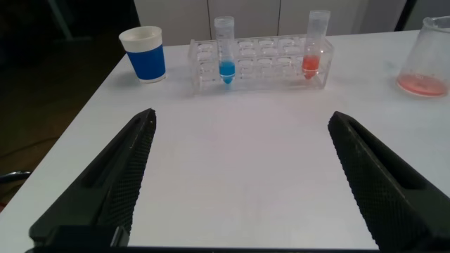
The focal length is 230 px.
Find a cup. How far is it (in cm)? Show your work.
Position in the image: (152, 64)
Endpoints: (139, 26), (145, 82)
Apparent size = sqrt((145 - 139)**2 + (82 - 26)**2) = 56 px
True size ~ 10.9 cm
Depth = focal length * true size / apparent size = 230 * 10.9 / 56 = 44.8 cm
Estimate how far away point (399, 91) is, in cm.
38.7
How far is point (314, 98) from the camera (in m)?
0.386
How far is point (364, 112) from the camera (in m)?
0.352
